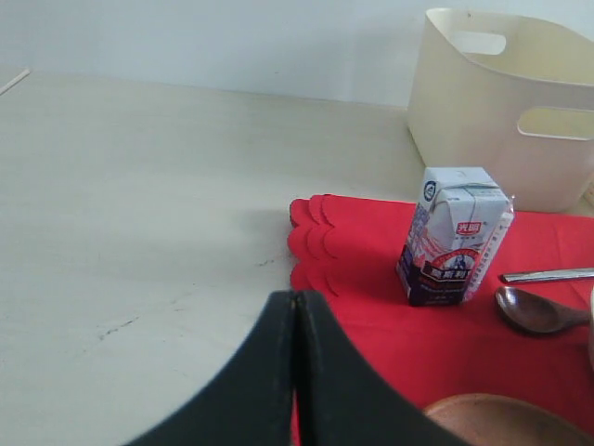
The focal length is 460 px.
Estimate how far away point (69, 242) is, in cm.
38.3
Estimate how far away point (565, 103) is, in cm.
38.5
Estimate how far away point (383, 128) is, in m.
0.614
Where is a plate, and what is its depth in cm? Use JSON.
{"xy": [487, 420], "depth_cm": 27.7}
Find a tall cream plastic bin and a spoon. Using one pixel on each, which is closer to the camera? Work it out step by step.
Tall cream plastic bin: pixel (508, 111), depth ≈ 40.0 cm
Spoon: pixel (531, 313), depth ≈ 34.5 cm
Compare the depths: 34.5 < 40.0
Answer: spoon
